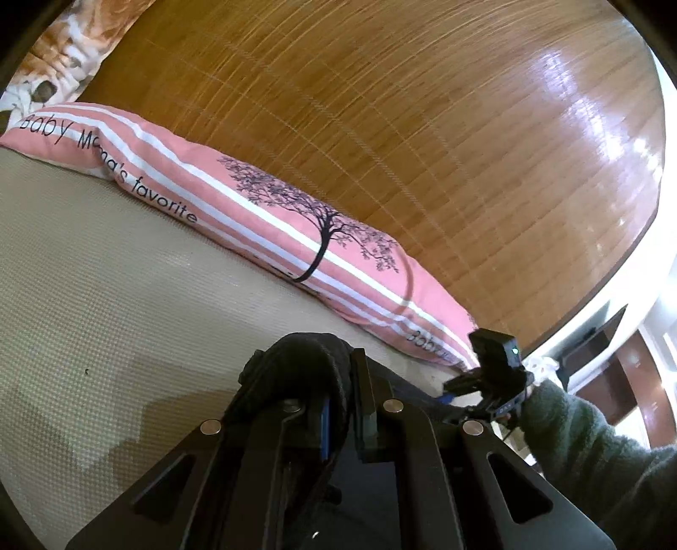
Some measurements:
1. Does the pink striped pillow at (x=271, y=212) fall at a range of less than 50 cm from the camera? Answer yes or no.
yes
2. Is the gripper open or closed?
The gripper looks open, with its jaws apart.
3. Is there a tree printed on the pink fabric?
Yes, a dark tree
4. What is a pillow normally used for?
Resting the head on
